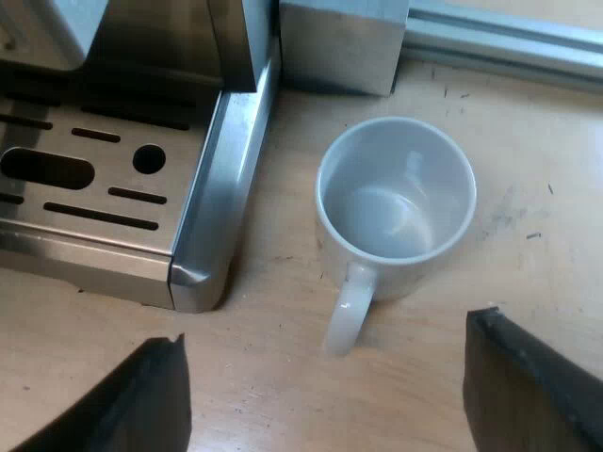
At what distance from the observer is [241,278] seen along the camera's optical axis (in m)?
0.371

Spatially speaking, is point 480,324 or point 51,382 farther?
point 51,382

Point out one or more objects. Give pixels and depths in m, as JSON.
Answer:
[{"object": "slotted drip tray grate", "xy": [85, 173], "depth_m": 0.338}, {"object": "white mug", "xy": [396, 202], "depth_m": 0.374}, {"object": "square metal block", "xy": [344, 41], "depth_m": 0.361}, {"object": "aluminium rail", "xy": [509, 38], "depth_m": 0.393}]

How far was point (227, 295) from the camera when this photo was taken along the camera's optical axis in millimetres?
367

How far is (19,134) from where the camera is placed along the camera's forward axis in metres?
0.340

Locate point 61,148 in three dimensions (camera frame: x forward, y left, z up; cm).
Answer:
(33.7, 14.4, 5.1)

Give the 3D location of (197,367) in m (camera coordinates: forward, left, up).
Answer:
(0.353, 0.069, -0.081)

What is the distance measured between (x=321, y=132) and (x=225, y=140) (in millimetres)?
88

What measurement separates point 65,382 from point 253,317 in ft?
0.389

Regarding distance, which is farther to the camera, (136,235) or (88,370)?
(88,370)

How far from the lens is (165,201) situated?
0.329 metres

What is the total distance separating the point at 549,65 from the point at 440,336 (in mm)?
200

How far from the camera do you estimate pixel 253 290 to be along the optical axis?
1.208 feet

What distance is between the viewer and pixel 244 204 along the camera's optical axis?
1.177 feet

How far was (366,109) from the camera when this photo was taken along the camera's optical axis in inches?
16.12

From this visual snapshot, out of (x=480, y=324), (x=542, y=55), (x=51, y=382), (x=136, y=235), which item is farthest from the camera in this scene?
(x=542, y=55)

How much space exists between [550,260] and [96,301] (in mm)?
291

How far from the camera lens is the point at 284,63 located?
0.392 metres
